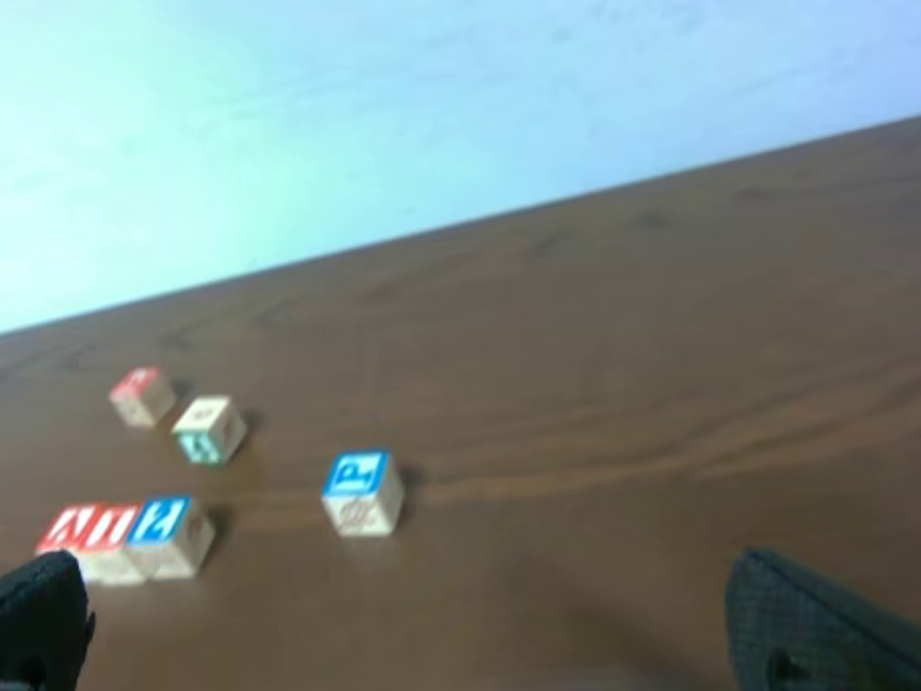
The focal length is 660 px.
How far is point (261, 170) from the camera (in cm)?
63.5
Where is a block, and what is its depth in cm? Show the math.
Position in the image: (364, 485)
Edge pixels: (363, 453), (363, 534)
Apparent span = 534 - 453 = 81 px
True span ≈ 4.1 cm
Distance = focal length · true span / apparent span = 660 · 4.1 / 81 = 33.4 cm
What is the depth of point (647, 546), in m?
0.284
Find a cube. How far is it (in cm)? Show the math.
Position in the image: (170, 538)
Edge pixels: (152, 578), (189, 497)
Apparent span = √((189 - 152)² + (578 - 497)²) = 89 px
True span ≈ 4.8 cm
Distance = focal length · true span / apparent span = 660 · 4.8 / 89 = 35.6 cm
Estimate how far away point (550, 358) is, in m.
0.410
